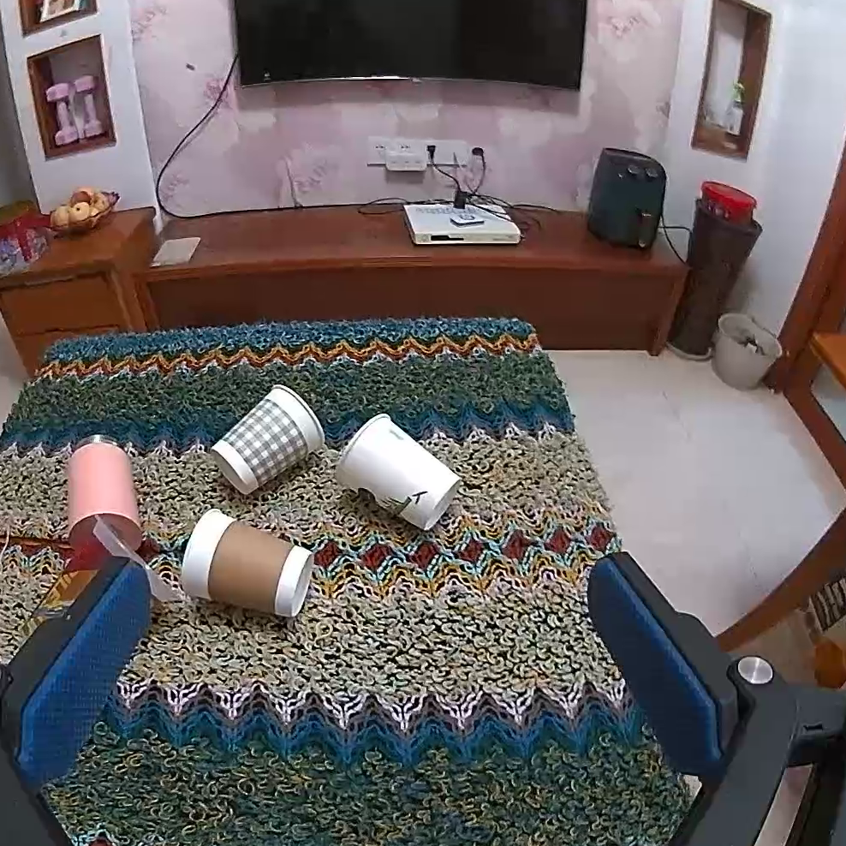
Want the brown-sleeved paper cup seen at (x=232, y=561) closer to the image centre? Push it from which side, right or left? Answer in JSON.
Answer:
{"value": "left"}
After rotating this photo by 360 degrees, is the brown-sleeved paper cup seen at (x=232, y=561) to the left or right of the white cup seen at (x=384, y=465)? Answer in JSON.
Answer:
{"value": "left"}
